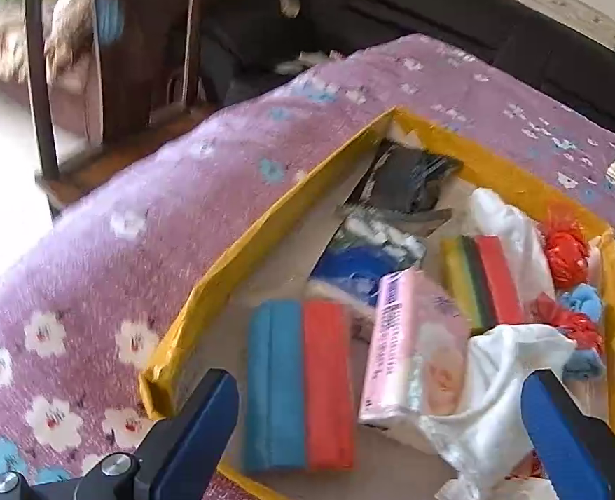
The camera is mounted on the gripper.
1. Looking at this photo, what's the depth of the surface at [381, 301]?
20.4 cm
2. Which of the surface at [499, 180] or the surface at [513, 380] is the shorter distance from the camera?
the surface at [513, 380]
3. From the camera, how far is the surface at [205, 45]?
124.0 cm
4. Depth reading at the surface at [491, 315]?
23.2 cm
